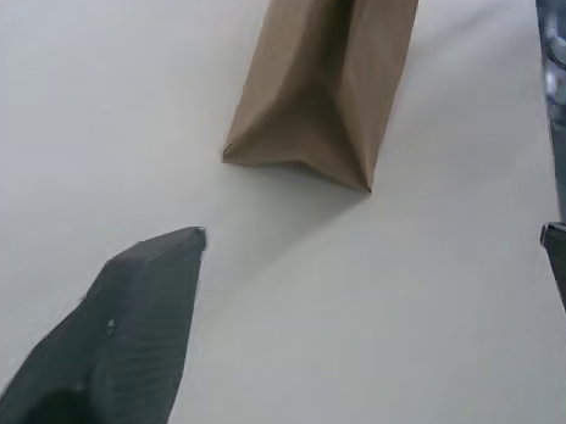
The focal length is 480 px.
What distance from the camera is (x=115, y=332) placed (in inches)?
2.49

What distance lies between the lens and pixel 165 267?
0.266 feet

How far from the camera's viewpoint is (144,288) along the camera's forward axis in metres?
0.072

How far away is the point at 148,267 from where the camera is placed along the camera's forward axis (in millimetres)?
75
